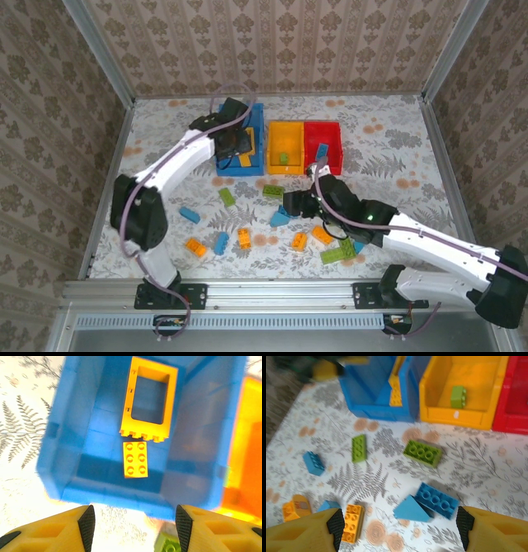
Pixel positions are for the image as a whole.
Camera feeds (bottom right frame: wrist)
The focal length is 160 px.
EE vertical move in image to aim at the yellow-orange bin located at <454, 417> ... up
the blue brick located at <435, 499> side relative to gripper (left/right) ... right
the yellow-orange bin located at <454, 417> approach depth from fingertips (cm) ... 19.8
end effector tip to the green brick located at <457, 396> distance (cm) ... 25.8
the yellow-orange bin located at <454, 417> lateral side vs the fingertips ... right
the blue brick located at <435, 499> forward separation from the jaw tips along the gripper's axis (cm) ... 12.3
